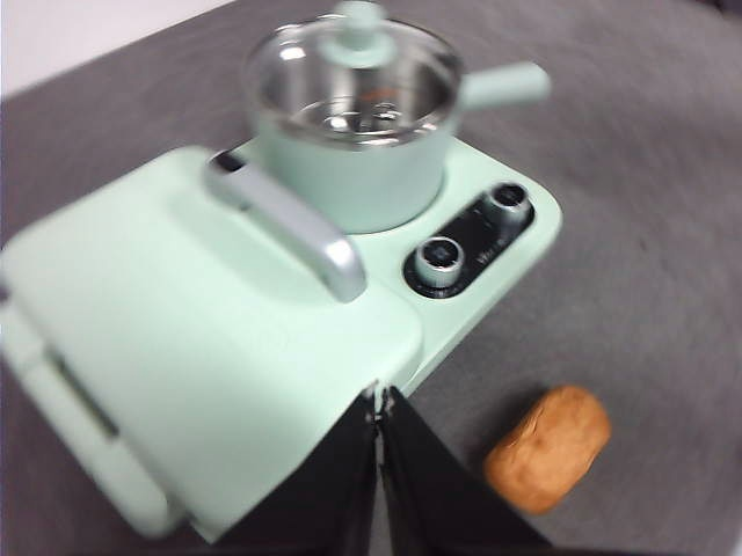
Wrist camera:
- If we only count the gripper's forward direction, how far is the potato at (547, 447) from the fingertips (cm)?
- 16.4 centimetres.
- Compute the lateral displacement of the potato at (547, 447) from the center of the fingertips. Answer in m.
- 0.103 metres right.
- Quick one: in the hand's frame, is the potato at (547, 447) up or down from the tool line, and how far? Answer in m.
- 0.141 metres down.
